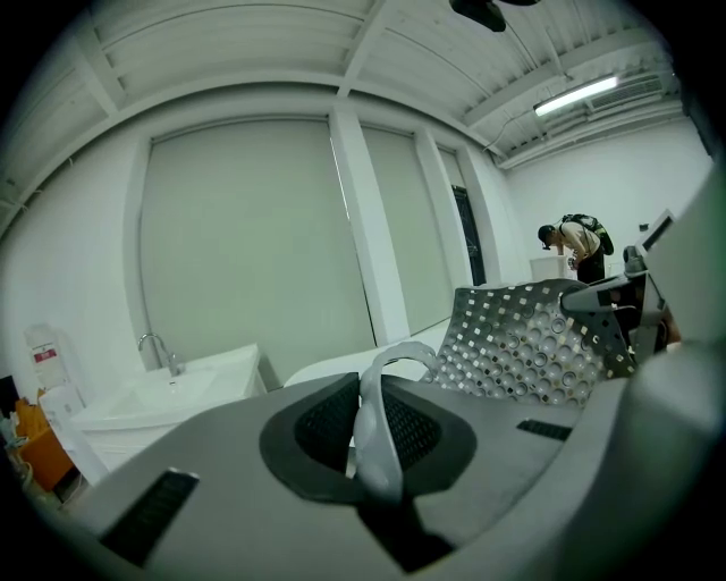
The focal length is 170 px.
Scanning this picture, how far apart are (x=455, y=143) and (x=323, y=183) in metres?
2.112

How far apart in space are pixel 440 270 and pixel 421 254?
303 mm

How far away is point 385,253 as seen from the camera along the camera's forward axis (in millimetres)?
1218

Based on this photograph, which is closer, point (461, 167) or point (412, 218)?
point (412, 218)

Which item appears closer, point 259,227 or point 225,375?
point 225,375

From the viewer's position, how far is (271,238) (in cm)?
104.0

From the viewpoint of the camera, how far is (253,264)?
990mm

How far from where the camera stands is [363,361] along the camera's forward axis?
1.028m

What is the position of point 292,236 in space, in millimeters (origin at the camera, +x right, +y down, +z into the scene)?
(-482, -367, 1098)

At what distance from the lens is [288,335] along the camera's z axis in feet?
3.541

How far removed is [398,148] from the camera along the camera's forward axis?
1.514 meters

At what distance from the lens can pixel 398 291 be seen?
4.131 feet

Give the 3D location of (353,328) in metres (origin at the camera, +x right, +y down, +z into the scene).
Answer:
(-0.072, 0.289, 1.278)

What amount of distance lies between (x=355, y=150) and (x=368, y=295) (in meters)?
1.167

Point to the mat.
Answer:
(526, 346)

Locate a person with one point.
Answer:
(577, 244)

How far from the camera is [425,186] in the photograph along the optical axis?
1.647m

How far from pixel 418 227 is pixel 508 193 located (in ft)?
8.196

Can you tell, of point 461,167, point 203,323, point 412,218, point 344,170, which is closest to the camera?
point 203,323
